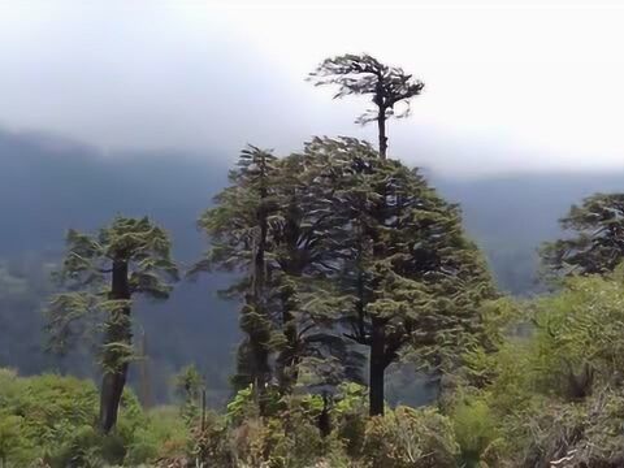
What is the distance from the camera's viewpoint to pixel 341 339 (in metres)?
24.7

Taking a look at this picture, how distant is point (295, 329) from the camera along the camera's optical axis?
24429 millimetres

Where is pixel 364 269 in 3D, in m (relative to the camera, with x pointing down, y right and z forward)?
(1.08, 1.60, 24.59)

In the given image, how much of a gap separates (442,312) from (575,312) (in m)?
7.06

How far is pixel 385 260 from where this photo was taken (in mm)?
24327

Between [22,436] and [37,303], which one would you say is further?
[37,303]

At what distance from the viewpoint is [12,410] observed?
3326 centimetres

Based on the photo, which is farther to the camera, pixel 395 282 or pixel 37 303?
pixel 37 303

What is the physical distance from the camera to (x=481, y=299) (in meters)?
25.5

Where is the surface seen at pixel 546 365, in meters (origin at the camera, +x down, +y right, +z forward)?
(2.95, 5.24, 17.95)

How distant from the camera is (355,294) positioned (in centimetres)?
2468

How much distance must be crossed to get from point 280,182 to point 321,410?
7151mm

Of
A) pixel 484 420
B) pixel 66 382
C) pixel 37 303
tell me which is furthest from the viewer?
pixel 37 303

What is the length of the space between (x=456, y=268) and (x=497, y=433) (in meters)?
6.82

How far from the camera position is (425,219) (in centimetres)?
2537

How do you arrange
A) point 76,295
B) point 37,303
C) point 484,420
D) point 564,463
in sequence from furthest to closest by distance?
point 37,303
point 76,295
point 484,420
point 564,463

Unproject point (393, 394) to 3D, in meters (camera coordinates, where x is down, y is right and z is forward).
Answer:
(6.85, 3.47, 34.59)

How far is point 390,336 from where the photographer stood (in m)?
25.1

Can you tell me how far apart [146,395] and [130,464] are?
47.2ft

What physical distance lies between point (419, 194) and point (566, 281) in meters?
7.50

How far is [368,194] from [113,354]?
35.9ft

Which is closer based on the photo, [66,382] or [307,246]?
[307,246]

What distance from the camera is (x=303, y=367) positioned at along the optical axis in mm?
22993
